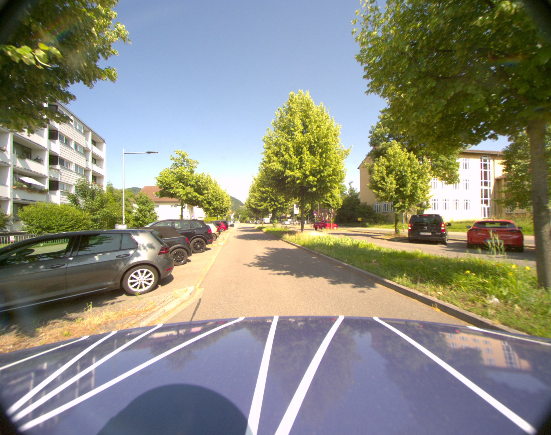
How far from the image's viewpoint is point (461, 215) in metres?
33.6

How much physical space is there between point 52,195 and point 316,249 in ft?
88.5

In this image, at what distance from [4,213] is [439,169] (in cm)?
4175

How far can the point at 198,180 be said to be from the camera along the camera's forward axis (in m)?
11.6

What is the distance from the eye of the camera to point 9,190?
15.1 meters

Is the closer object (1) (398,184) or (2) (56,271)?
(2) (56,271)

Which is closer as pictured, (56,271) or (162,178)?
(56,271)

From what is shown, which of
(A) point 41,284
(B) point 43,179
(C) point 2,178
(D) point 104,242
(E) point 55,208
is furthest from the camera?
(B) point 43,179

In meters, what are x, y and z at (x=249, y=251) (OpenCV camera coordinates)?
(-1.45, 1.69, 10.19)

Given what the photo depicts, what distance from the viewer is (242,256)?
8.98 m

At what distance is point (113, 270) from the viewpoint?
12.7 feet

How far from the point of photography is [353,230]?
84.5 ft

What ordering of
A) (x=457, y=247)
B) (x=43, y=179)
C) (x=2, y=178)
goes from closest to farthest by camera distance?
(x=457, y=247)
(x=2, y=178)
(x=43, y=179)

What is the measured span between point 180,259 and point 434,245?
13.4m

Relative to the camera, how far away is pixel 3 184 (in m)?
15.0

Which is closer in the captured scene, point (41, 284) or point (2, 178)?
point (41, 284)

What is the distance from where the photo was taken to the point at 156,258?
439 centimetres

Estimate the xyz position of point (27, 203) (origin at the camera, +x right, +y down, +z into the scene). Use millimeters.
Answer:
(-21425, -1403, 16666)

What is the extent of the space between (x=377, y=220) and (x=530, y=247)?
834 inches

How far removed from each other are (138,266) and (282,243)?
30.4 feet

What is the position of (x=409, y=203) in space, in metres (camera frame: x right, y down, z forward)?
(9.62, -1.18, 14.00)

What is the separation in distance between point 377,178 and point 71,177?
32.3 meters

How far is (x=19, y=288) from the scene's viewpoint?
311 centimetres
